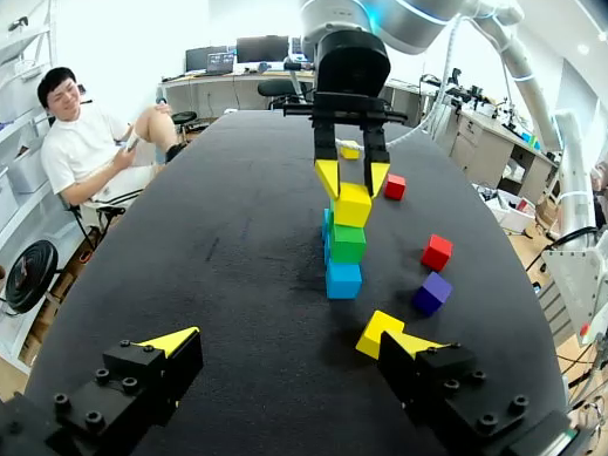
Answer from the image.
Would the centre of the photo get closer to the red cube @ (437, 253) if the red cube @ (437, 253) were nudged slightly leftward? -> Yes
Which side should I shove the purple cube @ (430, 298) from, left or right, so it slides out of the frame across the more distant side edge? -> Right
